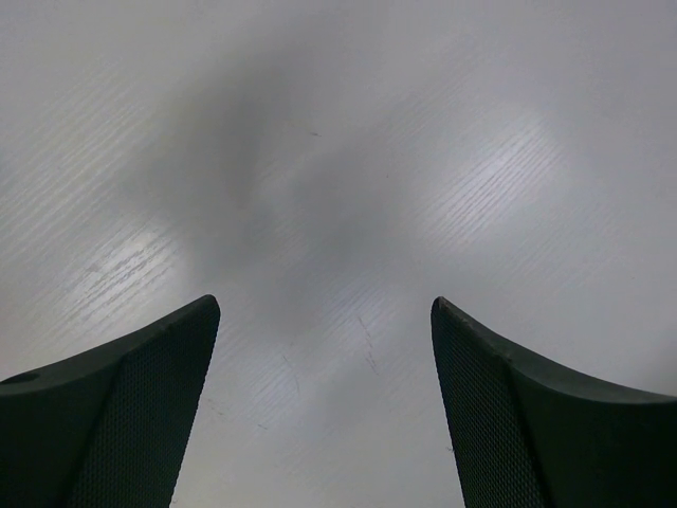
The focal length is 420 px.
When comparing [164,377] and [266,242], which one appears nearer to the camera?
[164,377]

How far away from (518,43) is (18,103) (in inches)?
10.94

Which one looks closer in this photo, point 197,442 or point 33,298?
point 33,298

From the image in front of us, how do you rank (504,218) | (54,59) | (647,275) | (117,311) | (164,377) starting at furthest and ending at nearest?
(647,275) → (504,218) → (117,311) → (54,59) → (164,377)

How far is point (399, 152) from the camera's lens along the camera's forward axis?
251 millimetres

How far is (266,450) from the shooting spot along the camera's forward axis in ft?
0.896

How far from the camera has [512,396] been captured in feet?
0.267

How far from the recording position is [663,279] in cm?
33.6

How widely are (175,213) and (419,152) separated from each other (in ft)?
0.483

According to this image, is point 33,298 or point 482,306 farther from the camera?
point 482,306

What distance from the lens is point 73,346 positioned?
0.745ft

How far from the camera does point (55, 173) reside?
207 mm

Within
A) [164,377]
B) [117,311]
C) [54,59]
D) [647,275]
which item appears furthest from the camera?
[647,275]

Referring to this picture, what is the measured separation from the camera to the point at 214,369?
251mm

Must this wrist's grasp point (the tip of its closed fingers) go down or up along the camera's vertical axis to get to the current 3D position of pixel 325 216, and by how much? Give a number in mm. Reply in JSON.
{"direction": "up", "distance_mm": 41}

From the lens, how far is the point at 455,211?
0.885ft

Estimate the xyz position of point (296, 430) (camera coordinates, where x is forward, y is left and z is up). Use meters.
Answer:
(0.276, 0.028, -0.115)

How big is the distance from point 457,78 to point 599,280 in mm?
192

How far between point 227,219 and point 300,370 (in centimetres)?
10.7

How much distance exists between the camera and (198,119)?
0.218 m

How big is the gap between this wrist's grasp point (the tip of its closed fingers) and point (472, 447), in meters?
0.068

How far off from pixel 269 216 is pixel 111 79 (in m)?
0.103

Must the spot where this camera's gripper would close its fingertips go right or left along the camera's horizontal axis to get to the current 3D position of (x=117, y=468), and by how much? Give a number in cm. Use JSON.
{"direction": "left", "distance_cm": 4.0}

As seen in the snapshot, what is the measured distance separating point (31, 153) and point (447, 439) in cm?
32.0

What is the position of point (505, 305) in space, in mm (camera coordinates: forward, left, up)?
(297, -120, -34)

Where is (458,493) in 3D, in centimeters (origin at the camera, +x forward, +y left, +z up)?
(32.8, -9.6, -18.8)

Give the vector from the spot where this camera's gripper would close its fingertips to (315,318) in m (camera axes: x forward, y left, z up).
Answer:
(0.112, 0.008, -0.021)
